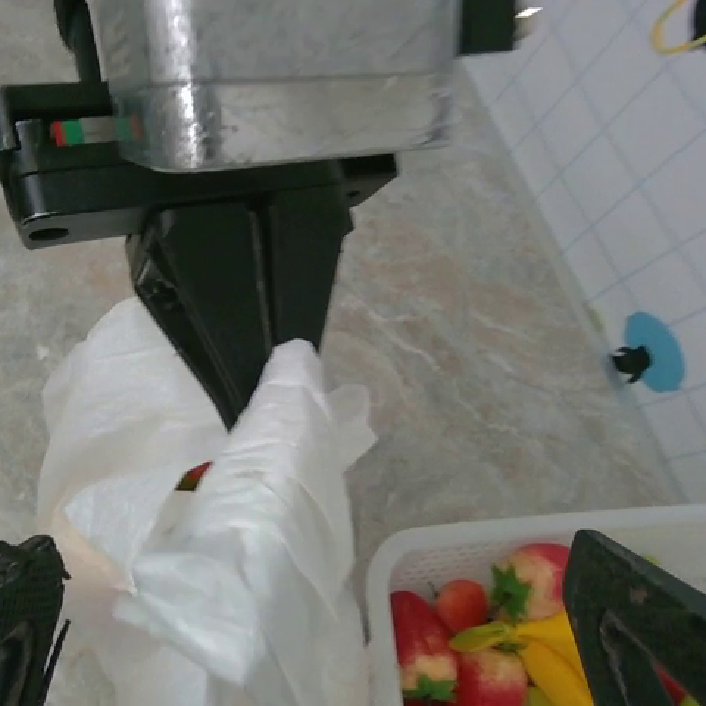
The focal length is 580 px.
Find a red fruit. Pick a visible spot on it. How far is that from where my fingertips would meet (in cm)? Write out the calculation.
Where the fingertips would meet: pixel (315, 564), depth ≈ 9.5 cm
Red fruit: pixel (530, 574), depth ≈ 37.2 cm
Ahead = object depth - fingertip depth = 37.2 - 9.5 = 27.7 cm
Right of the fingertips ≈ 14.6 cm
Down from the fingertips ≈ 10.9 cm
Total distance = √(ahead² + right² + down²) = √(27.7² + 14.6² + 10.9²) = 33.2 cm
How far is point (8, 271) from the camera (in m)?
0.47
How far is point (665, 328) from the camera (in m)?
0.59
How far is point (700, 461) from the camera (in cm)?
57.1
